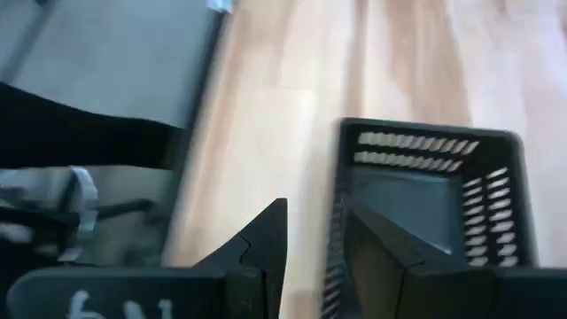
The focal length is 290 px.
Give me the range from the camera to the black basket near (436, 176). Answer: 22.9 centimetres
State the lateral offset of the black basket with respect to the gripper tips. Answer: 11.0 centimetres to the right
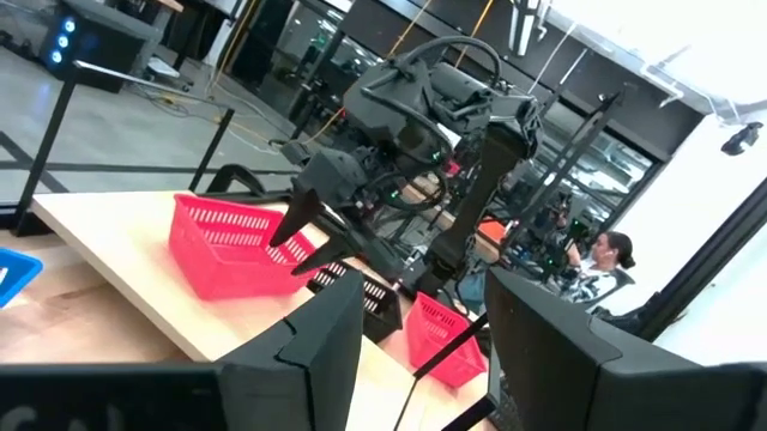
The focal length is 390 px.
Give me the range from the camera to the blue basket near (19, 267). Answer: 28.1 centimetres
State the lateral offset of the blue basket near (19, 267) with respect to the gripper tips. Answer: 28.0 centimetres to the left
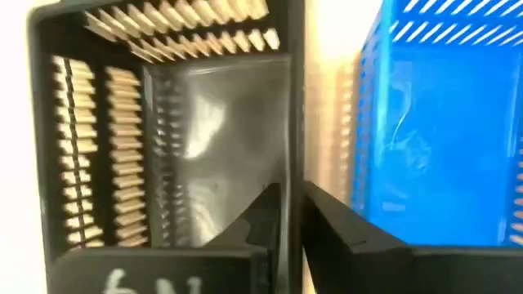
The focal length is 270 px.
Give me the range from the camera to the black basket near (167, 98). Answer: 16.2 centimetres
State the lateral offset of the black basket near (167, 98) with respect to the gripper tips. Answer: 7.0 centimetres to the left
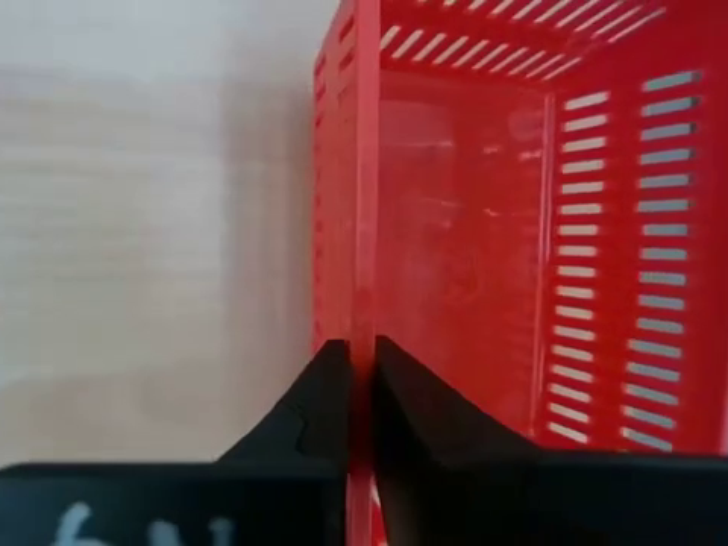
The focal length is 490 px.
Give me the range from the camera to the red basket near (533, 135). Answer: 16.8 centimetres
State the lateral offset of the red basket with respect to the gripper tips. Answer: 6.9 centimetres to the right
